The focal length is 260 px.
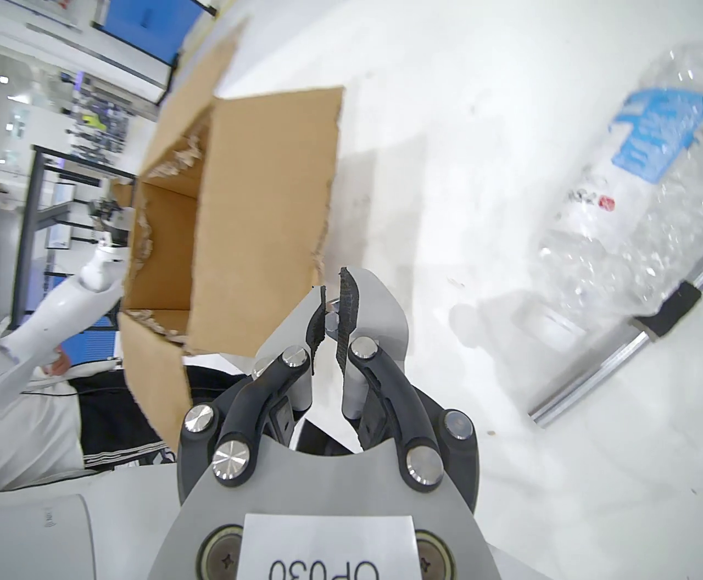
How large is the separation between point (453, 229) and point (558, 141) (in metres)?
0.102

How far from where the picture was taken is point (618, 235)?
0.441 feet

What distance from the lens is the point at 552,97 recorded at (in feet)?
0.629

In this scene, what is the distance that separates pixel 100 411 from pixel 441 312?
920 mm

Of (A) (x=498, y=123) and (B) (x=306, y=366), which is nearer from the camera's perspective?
(B) (x=306, y=366)

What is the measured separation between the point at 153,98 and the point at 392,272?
501.5 centimetres

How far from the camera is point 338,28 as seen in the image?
37.8 centimetres

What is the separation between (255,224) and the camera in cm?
22.5

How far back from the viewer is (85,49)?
284.6cm

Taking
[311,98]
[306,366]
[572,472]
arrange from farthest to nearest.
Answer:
1. [311,98]
2. [572,472]
3. [306,366]

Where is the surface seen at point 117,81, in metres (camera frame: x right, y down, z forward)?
(-2.912, -2.695, 3.273)

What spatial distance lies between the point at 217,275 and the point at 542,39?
34.7 centimetres

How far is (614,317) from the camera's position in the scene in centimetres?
15.8

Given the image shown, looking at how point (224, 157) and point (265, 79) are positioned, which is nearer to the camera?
point (224, 157)

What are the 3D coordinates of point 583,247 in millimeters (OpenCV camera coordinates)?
(140, -20, 139)

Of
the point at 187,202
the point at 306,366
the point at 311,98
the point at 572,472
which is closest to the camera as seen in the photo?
the point at 306,366

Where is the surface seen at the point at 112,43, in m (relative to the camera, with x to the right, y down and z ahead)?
(-2.781, -3.002, 2.966)

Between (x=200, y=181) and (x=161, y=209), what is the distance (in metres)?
0.112

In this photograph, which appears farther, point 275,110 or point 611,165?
point 275,110

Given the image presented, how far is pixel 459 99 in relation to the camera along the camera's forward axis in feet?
0.804

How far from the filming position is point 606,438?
0.154 m

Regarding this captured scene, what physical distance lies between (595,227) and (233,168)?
265 millimetres

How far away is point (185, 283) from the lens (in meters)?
0.490
